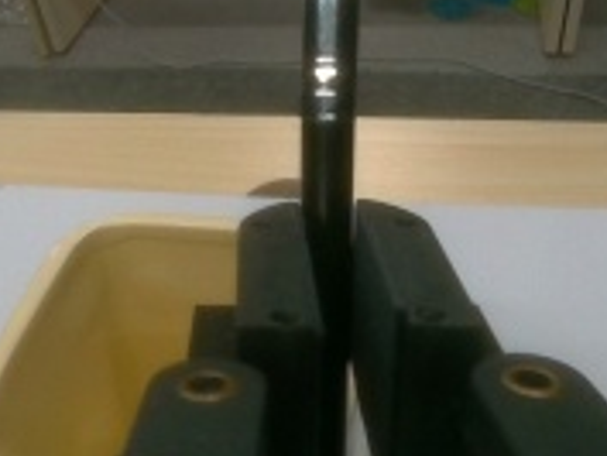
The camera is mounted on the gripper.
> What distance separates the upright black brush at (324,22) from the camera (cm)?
9.4 cm
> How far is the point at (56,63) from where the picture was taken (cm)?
169.6 cm
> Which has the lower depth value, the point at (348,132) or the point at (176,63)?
The point at (348,132)
